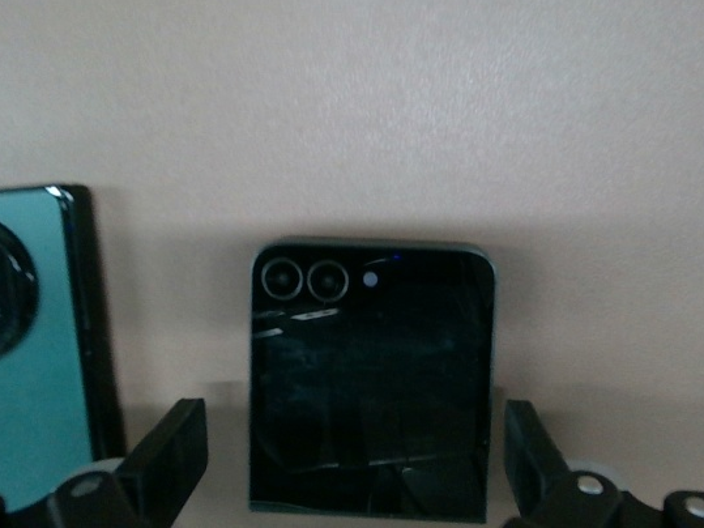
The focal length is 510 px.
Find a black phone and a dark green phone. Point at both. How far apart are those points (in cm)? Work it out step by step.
Black phone: pixel (372, 384), depth ≈ 14.7 cm
Dark green phone: pixel (24, 352), depth ≈ 15.4 cm
Difference in the image plane ≈ 10.8 cm
Depth difference = 15.4 - 14.7 = 0.7 cm
Total distance = √(difference in the image plane² + depth difference²) = √(10.8² + 0.7²) = 10.8 cm
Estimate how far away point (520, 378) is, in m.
0.158
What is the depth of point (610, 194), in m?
0.152
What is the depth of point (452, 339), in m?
0.146
